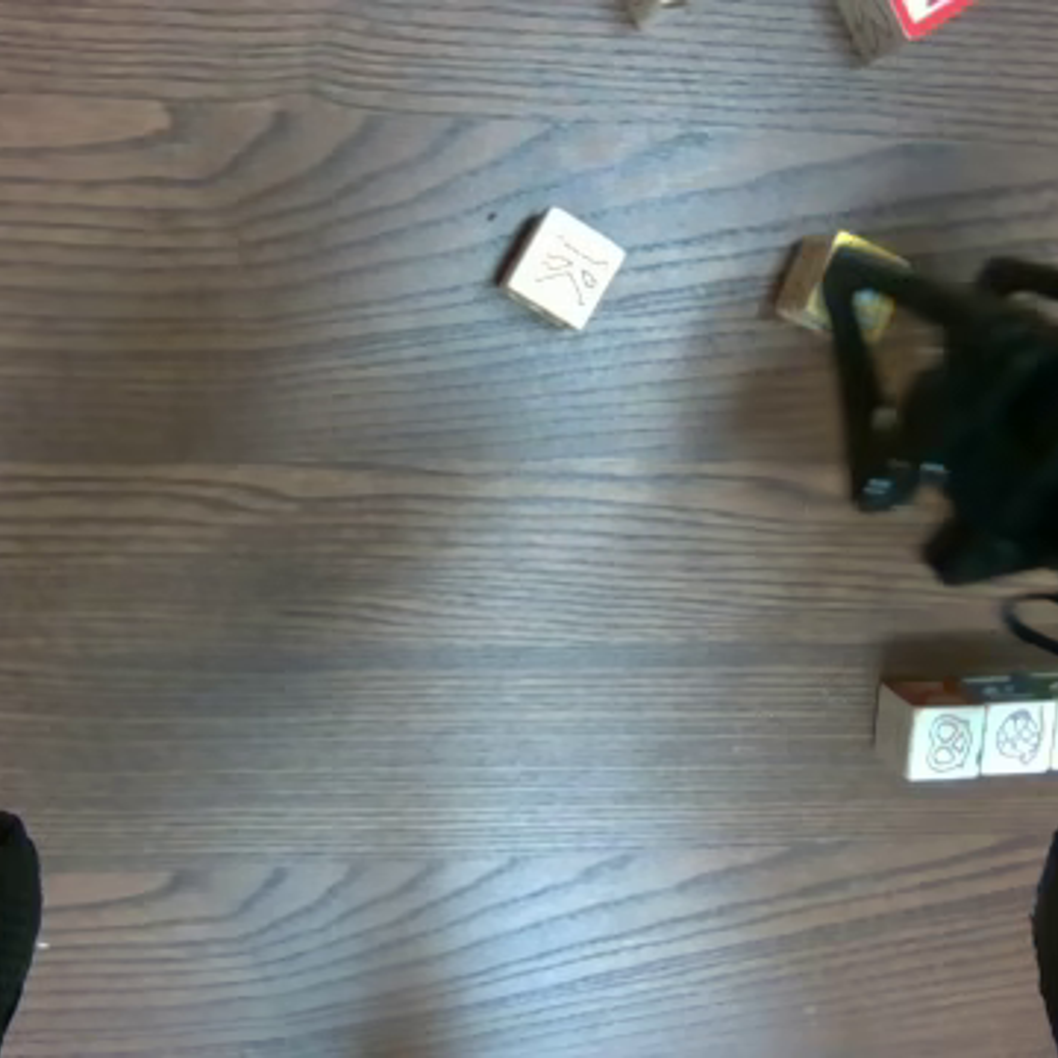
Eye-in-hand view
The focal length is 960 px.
the pale cream wooden cube @ [568, 263] grasp width	3.0 centimetres
range to the pale cream wooden cube @ [568, 263]	31.5 centimetres
